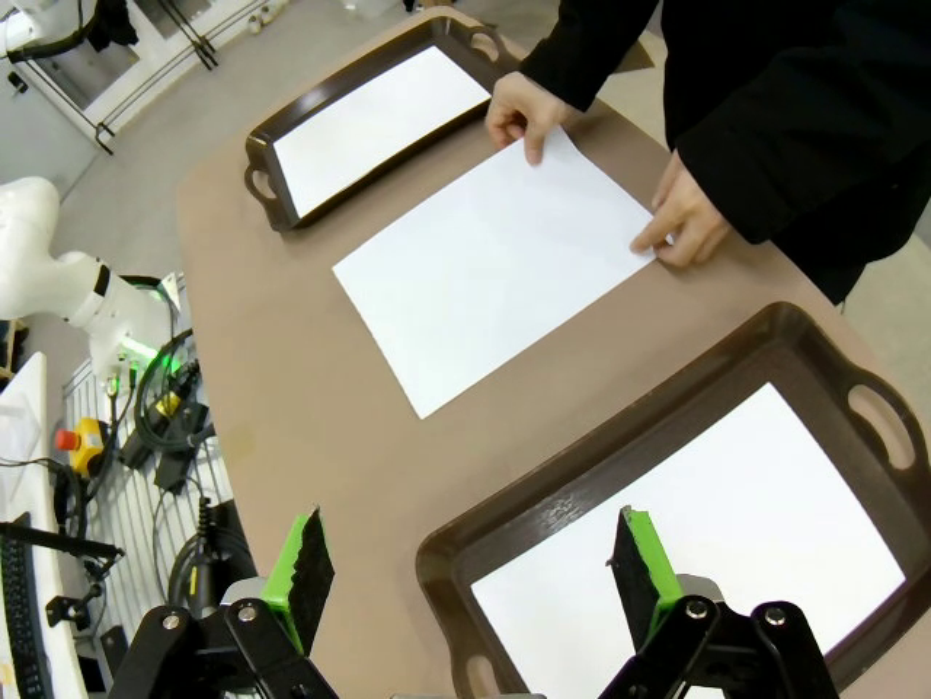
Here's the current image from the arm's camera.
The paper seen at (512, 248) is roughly 30.2 centimetres across.
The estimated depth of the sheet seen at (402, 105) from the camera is 68.0 centimetres.
